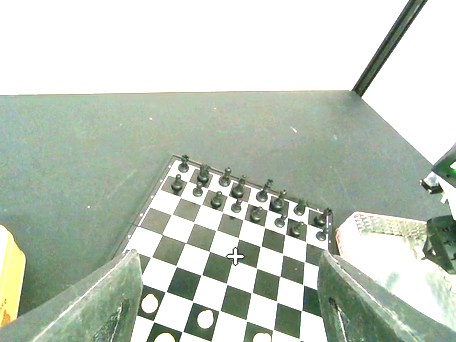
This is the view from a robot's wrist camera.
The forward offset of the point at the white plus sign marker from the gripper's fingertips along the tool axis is twenty centimetres.
